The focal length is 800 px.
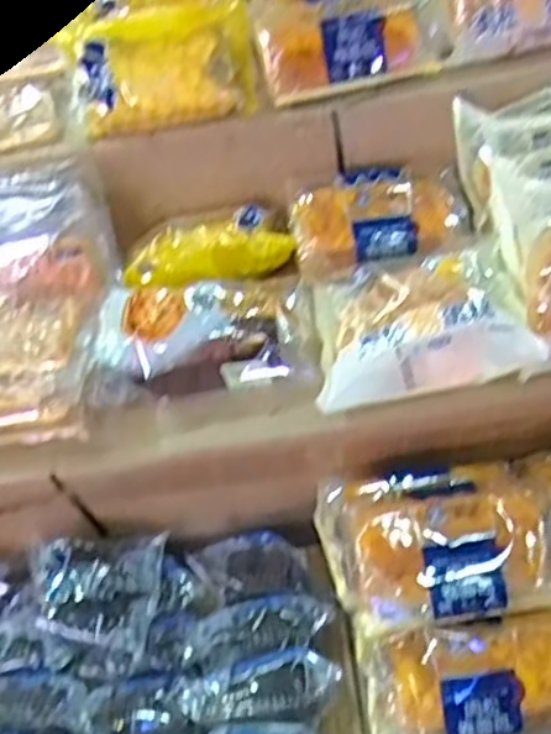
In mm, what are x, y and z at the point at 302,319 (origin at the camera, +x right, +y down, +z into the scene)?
(19, -32, 564)

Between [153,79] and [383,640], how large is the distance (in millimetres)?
432

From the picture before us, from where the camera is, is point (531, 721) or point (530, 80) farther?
point (530, 80)

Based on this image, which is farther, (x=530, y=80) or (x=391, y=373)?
(x=530, y=80)

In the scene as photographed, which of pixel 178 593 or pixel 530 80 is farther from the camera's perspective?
pixel 530 80

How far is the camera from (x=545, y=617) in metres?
0.464

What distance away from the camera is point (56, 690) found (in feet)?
1.772

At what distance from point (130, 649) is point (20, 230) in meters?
0.308

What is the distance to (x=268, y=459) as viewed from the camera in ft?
1.797

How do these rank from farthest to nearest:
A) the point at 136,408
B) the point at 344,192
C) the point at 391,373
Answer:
the point at 344,192 > the point at 136,408 > the point at 391,373

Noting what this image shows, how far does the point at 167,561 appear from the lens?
582mm

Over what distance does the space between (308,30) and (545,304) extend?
0.282 meters

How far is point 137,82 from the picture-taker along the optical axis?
626 millimetres

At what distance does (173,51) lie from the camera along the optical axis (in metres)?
0.625

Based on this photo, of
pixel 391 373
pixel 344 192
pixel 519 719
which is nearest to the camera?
pixel 519 719

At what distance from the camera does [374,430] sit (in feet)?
1.742

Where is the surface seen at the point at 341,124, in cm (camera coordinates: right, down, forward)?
(5.2, -18.5, 64.0)

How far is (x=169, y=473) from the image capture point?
54.9 centimetres

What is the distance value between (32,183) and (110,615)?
1.045 ft

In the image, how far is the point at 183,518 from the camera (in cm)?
60.8

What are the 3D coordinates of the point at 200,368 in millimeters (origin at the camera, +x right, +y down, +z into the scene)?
(-48, 2, 535)

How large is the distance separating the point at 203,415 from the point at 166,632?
6.17 inches

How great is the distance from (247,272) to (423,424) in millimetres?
189
